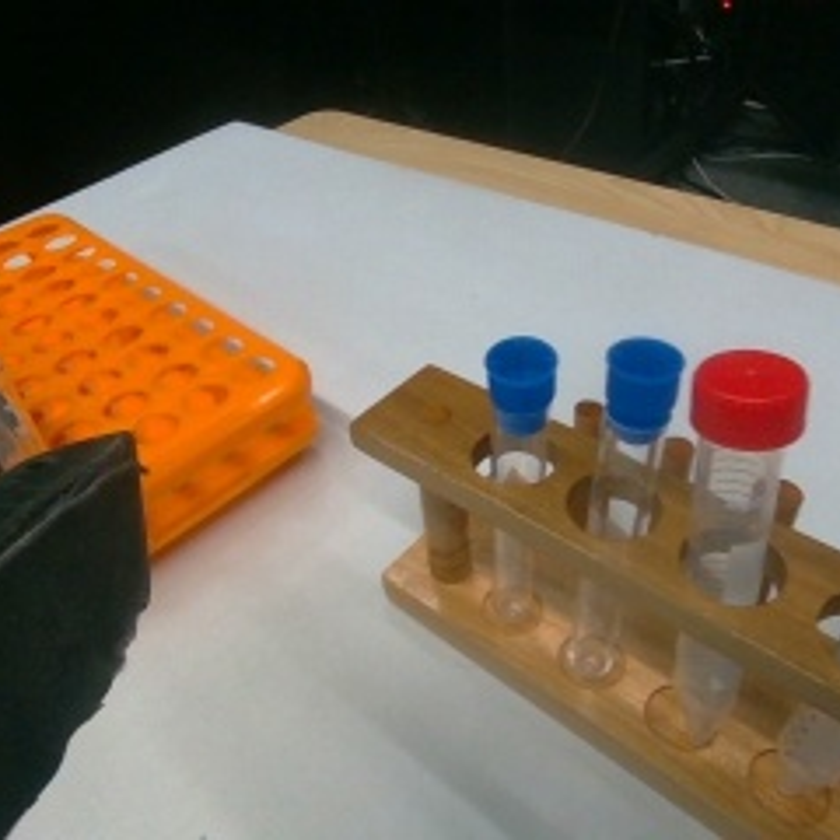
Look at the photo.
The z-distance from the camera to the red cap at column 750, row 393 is 5.4 inches.
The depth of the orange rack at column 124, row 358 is 12.4 inches.
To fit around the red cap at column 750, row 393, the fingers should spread 0.8 inches.
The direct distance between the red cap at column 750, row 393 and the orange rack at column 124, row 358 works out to 10.2 inches.
